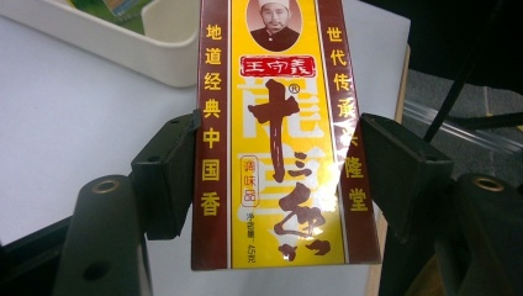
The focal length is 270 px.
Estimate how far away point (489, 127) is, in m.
1.119
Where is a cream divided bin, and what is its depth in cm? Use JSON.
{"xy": [158, 53], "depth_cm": 17.9}
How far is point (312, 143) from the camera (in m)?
0.085
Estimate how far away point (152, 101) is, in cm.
21.0
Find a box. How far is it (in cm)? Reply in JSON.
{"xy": [284, 212], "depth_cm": 7.8}
